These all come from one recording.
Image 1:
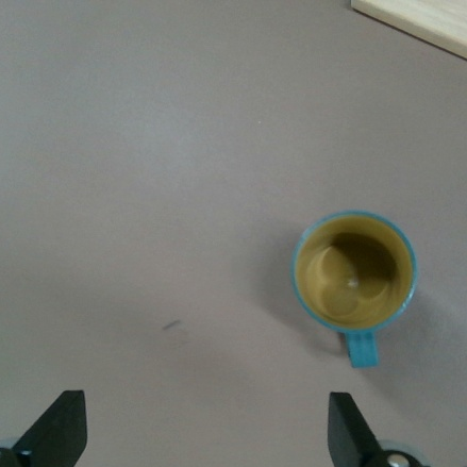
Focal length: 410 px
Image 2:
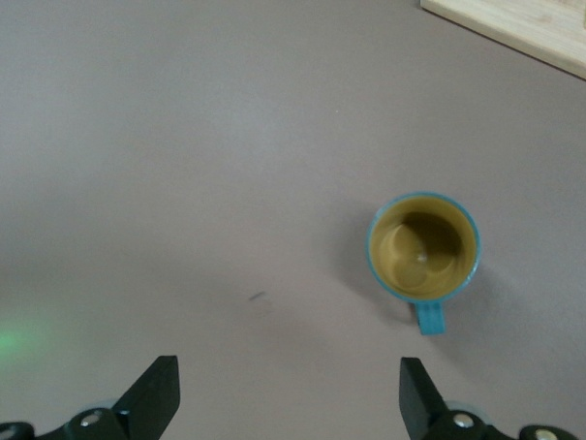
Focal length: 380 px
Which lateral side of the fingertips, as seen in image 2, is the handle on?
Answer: Right.
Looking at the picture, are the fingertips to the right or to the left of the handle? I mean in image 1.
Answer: Left.
